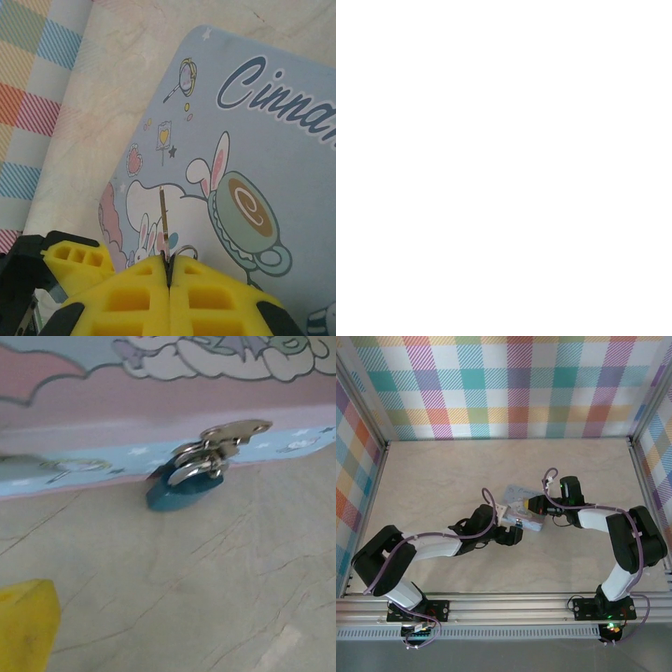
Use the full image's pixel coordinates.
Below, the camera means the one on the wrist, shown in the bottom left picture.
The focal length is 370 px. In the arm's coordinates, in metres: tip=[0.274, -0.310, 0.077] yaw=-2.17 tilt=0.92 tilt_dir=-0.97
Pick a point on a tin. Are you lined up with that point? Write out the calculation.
Tin: at (30, 393)
Going straight down, the gripper lands at: (159, 602)
Gap right in the image ≈ -0.050 m
Gap up in the image ≈ 0.038 m
Image right, in the arm's axes = (cos(yaw), sin(yaw)) = (cos(-2.17), sin(-2.17)) = (-0.564, -0.826)
Image up, in the arm's axes = (-sin(yaw), cos(yaw)) = (0.826, -0.564)
Move = gap right * image right + gap up * image up = -0.050 * (-0.564, -0.826) + 0.038 * (0.826, -0.564) = (0.060, 0.020) m
Target = tip + move = (0.274, -0.310) + (0.060, 0.020) = (0.334, -0.290) m
Length of the move = sqrt(0.060^2 + 0.020^2) = 0.063 m
Lined up (within 0.02 m)? 0.063 >= 0.02, so no
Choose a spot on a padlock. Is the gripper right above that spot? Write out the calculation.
Padlock: at (184, 488)
Going straight down, the gripper lands at: (159, 602)
Gap right in the image ≈ -0.002 m
Gap up in the image ≈ 0.038 m
Image right, in the arm's axes = (cos(yaw), sin(yaw)) = (cos(-2.17), sin(-2.17)) = (-0.564, -0.826)
Image up, in the arm's axes = (-sin(yaw), cos(yaw)) = (0.826, -0.564)
Move = gap right * image right + gap up * image up = -0.002 * (-0.564, -0.826) + 0.038 * (0.826, -0.564) = (0.033, -0.020) m
Target = tip + move = (0.274, -0.310) + (0.033, -0.020) = (0.307, -0.330) m
Length of the move = sqrt(0.033^2 + (-0.020)^2) = 0.039 m
Lined up (within 0.02 m)? 0.039 >= 0.02, so no
